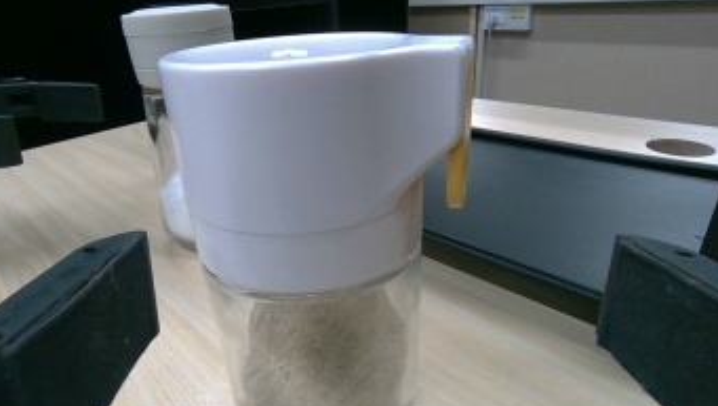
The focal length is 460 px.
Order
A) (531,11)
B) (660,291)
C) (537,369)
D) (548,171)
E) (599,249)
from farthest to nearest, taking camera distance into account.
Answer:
(531,11), (548,171), (599,249), (537,369), (660,291)

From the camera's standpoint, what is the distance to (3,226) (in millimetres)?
328

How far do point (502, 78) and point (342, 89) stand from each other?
170.1 cm

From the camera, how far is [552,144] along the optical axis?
382 mm

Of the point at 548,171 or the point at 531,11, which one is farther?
the point at 531,11

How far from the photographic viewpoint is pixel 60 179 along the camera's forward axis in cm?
41.2

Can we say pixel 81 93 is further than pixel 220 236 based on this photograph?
Yes

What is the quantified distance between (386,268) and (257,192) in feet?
0.114

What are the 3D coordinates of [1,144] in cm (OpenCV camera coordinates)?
(-17.5, -2.9, 21.2)

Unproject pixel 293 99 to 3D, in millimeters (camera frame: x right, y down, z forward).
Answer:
(-11, -18, 79)

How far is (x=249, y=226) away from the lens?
0.093 metres

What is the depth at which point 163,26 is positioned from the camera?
0.235 meters

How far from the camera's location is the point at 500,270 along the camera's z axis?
23.6 centimetres

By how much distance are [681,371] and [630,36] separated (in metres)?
1.557

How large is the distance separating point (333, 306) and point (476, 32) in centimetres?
171.3

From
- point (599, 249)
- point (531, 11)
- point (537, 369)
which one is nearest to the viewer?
point (537, 369)

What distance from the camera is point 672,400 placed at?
0.258ft

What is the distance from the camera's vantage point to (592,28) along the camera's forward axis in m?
1.409

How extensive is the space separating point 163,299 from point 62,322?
0.192 meters

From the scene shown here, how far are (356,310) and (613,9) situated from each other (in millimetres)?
1559

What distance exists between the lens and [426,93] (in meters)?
0.086

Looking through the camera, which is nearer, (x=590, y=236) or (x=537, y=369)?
(x=537, y=369)

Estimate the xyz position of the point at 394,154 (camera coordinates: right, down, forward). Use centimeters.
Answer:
(0.7, -0.9, 9.0)
